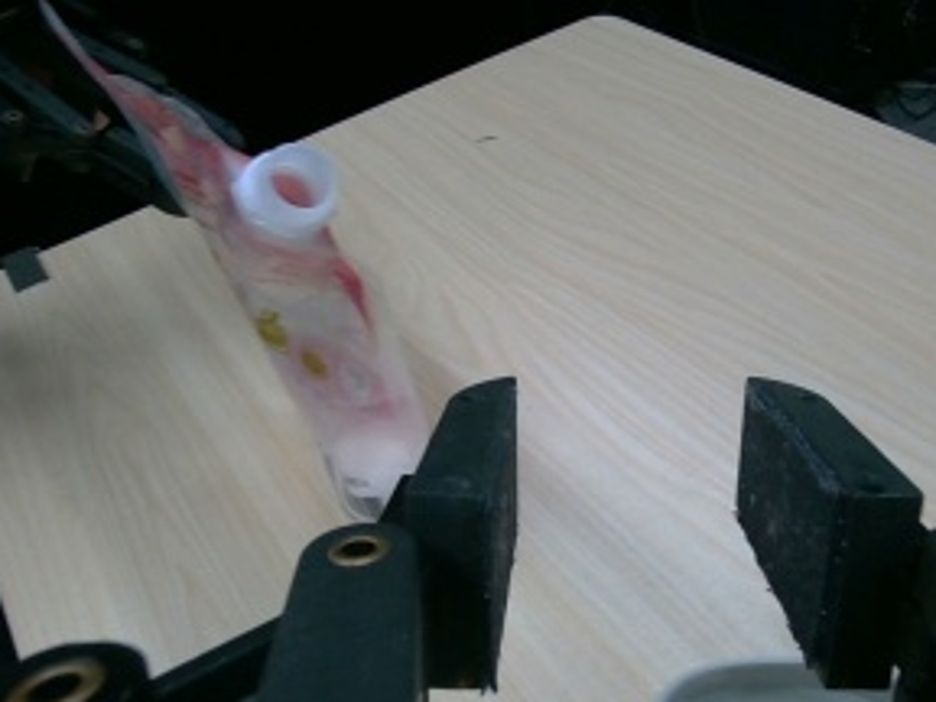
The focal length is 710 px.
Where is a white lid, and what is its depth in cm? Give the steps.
Location: (287, 180)
Edges: (247, 162), (328, 216)
Size in the image = sqrt((328 - 247)^2 + (216 - 162)^2) = 97 px
Actual size: about 2.1 cm
Distance from the camera = focal length * actual size / size in the image = 710 * 2.1 / 97 = 15.4 cm
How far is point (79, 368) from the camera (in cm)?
40.1
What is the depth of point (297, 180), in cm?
16.3
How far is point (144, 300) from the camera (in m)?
0.437
